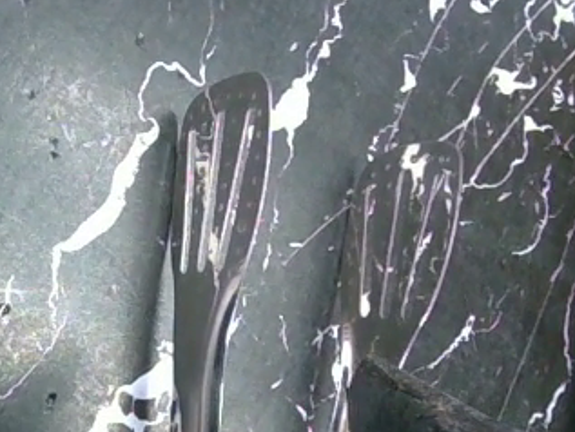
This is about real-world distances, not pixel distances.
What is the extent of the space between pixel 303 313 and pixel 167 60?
0.09m

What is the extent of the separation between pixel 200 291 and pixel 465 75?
136 mm

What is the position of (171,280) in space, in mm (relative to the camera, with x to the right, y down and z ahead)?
(-34, 19, 228)

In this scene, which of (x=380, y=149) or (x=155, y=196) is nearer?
(x=155, y=196)

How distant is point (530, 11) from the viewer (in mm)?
328

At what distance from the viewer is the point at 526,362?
11.86 inches

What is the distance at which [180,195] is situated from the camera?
0.23 meters

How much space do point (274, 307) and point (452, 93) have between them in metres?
0.11

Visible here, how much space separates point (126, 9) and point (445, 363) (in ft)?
0.52

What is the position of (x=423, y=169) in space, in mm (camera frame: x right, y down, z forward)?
(45, -15, 287)

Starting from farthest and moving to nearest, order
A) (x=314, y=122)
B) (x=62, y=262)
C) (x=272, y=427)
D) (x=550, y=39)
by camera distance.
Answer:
(x=550, y=39), (x=314, y=122), (x=272, y=427), (x=62, y=262)

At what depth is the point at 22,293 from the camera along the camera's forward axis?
0.667ft

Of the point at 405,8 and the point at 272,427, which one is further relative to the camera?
the point at 405,8

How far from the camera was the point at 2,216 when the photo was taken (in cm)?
20.4

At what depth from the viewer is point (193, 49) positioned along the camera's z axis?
244 mm

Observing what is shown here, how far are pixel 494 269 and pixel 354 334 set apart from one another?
0.217 feet

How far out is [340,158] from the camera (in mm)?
268

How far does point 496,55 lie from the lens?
1.030 feet

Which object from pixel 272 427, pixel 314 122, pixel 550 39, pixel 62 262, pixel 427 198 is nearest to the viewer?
pixel 62 262

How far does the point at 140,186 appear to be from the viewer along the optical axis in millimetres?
228

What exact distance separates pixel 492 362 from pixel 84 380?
0.15 meters

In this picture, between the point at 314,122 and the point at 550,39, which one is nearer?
the point at 314,122

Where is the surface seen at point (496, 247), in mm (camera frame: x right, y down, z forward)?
(73, 12, 301)
